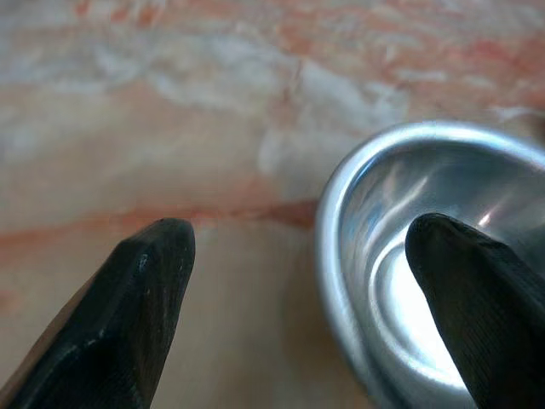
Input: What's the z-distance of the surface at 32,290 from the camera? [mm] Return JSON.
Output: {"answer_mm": 131}
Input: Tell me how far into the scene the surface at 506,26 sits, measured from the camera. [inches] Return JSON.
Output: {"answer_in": 11.4}
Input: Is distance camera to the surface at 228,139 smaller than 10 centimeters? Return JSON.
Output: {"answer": false}
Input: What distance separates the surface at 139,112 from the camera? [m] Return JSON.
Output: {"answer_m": 0.187}
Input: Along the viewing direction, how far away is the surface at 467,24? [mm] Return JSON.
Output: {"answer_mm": 283}
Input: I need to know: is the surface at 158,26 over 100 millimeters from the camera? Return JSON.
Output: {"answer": true}
